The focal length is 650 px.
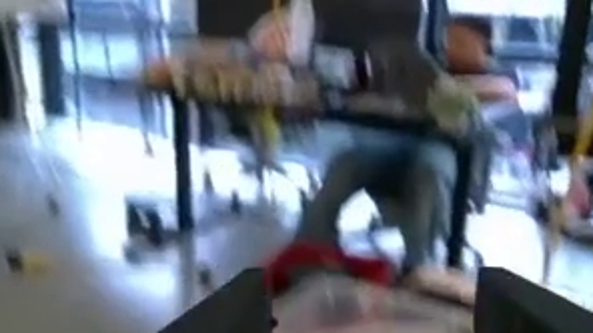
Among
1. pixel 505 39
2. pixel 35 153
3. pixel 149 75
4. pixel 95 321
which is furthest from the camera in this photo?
pixel 35 153

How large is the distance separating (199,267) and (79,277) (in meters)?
0.516

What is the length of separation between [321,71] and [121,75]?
2.520 meters

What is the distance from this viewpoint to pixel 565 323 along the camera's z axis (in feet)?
0.261

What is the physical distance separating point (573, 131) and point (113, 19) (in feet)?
13.177

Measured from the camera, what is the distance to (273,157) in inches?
158.12

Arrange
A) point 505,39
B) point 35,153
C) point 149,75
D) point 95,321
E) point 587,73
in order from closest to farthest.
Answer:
point 587,73 < point 95,321 < point 149,75 < point 505,39 < point 35,153

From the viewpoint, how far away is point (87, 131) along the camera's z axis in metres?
4.991

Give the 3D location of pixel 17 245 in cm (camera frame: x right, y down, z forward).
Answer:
(-133.8, 38.0, 309.1)

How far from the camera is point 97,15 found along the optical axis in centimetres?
467.7

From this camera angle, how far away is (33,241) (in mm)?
3127

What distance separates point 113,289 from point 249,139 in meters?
1.607

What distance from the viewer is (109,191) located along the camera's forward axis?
12.794 ft

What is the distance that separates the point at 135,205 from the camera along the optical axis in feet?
11.781

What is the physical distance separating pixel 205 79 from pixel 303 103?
0.440 m

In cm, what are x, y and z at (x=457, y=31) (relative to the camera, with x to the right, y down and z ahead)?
(76.3, -63.9, 308.3)

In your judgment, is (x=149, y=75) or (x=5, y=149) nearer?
(x=149, y=75)

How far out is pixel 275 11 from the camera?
12.644 ft

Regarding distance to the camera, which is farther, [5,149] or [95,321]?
[5,149]

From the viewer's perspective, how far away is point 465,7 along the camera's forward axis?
3.497 m

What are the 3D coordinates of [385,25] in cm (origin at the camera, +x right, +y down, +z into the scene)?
(50.3, -79.5, 368.0)

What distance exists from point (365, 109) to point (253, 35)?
5.796 ft
